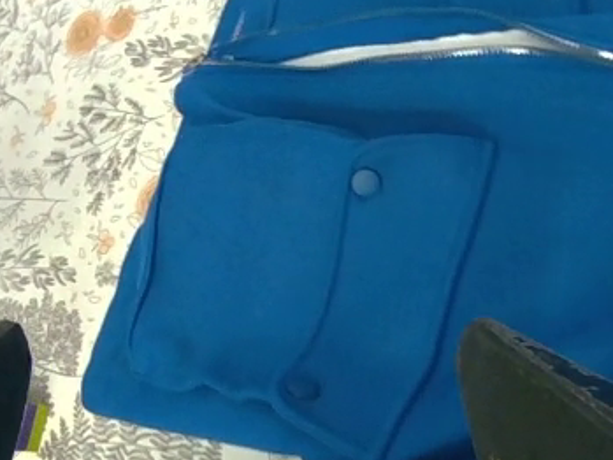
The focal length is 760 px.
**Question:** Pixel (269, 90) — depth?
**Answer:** 43.3 cm

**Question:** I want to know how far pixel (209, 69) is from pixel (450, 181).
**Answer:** 17.2 cm

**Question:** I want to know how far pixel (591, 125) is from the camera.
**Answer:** 34.4 cm

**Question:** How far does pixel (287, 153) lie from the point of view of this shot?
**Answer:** 41.4 cm

